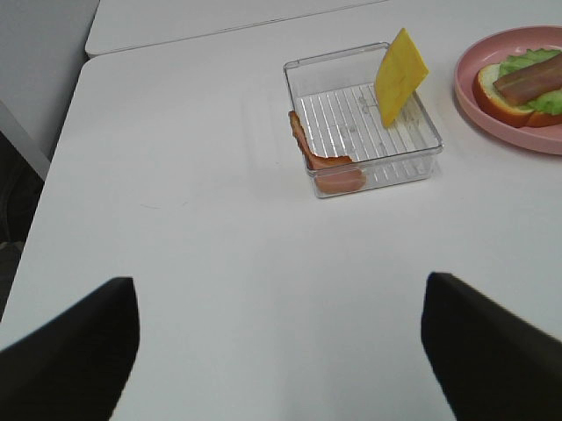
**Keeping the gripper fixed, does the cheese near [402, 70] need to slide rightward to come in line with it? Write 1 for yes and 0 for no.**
0

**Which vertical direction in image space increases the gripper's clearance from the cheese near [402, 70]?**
down

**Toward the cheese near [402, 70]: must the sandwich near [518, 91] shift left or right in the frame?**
left

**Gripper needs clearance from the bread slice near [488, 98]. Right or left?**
left

